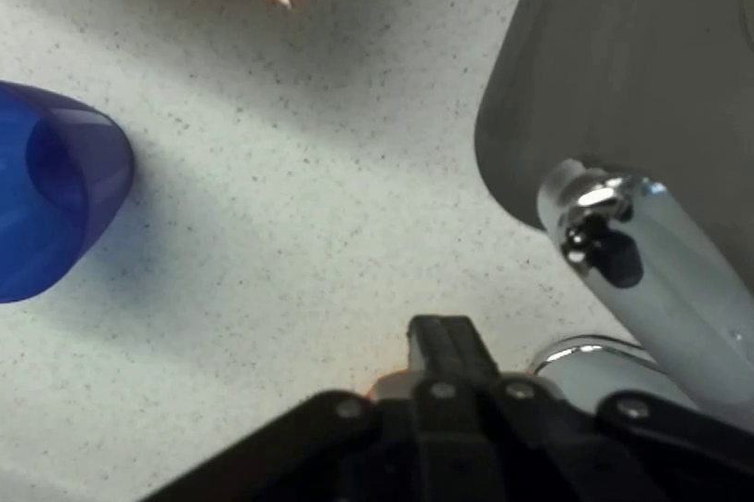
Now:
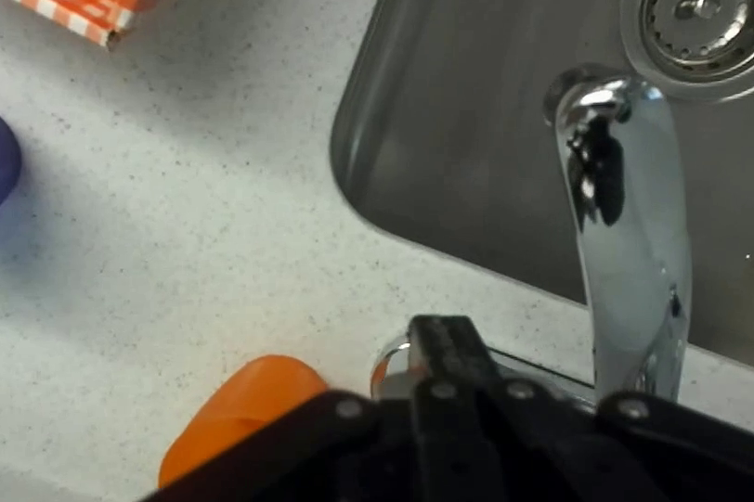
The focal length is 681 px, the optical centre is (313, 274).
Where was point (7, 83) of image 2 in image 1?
[122, 83]
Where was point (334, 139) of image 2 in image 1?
[480, 125]
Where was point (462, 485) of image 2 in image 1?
on the gripper
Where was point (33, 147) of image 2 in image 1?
[148, 151]
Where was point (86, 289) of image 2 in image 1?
[201, 305]
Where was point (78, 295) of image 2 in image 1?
[192, 311]
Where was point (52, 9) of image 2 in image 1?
out of view
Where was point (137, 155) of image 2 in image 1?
[261, 154]
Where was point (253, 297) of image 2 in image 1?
[386, 305]
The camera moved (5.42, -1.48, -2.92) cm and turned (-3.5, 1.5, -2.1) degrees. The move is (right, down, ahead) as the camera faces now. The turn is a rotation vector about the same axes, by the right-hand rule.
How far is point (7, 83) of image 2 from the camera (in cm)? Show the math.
In image 1: (122, 83)
Lens distortion: small
With the camera's turn undone = (122, 83) rotated by (3.5, -1.5, 2.1) degrees = (107, 28)
Parallax in x = 107 - 7 = 100 px
Pixels from centre = 107 - 313 = -206 px
Depth = (focal length * move right - pixels from centre * move ahead) / parallax = (681 * 5.42 - (-206) * (-2.92)) / 100 = (3691.02 - 601.52) / 100 = 3089.5 / 100 = 30.9 cm
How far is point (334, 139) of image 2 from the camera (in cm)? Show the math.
In image 1: (480, 125)
Lens distortion: small
With the camera's turn undone = (480, 125) rotated by (3.5, -1.5, 2.1) degrees = (470, 88)
Parallax in x = 470 - 334 = 136 px
Pixels from centre = 470 - 313 = 157 px
Depth = (focal length * move right - pixels from centre * move ahead) / parallax = (681 * 5.42 - 157 * (-2.92)) / 136 = (3691.02 - (-458.44)) / 136 = 4149.46 / 136 = 30.5 cm
